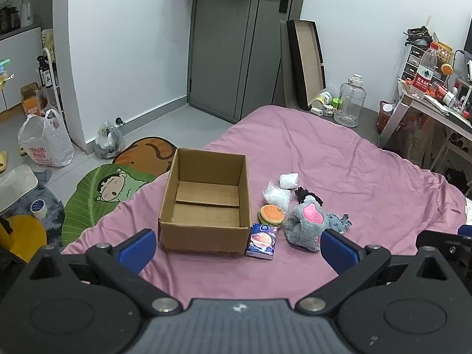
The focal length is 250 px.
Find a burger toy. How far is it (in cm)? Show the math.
Location: (270, 214)
Opposite edges: (258, 212), (284, 217)
Size in the image = sqrt((284 - 258)^2 + (217 - 212)^2) = 26 px
Actual size: about 5.5 cm
Depth = focal length * actual size / size in the image = 250 * 5.5 / 26 = 52.9 cm
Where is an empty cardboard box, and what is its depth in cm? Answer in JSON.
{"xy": [204, 205], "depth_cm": 53.6}
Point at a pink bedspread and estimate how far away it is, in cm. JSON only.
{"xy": [360, 175], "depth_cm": 67.7}
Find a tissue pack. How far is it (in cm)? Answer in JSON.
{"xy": [262, 241], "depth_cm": 46.4}
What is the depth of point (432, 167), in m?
0.985
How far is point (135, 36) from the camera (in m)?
1.226
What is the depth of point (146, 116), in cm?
161.1
